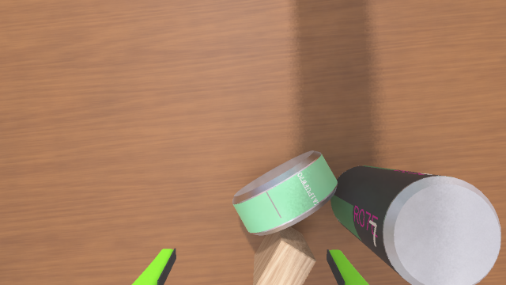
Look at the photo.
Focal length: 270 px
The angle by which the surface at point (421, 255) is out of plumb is 90°.
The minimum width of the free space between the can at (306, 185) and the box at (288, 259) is 0.9 centimeters.
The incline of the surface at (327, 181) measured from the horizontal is 49°.
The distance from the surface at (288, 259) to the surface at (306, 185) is 5.9 centimeters.
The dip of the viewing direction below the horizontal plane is 88°.
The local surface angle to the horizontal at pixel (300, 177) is 20°.
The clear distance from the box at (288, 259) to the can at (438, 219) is 3.7 centimeters.
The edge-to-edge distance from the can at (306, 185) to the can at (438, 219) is 1.1 centimeters.
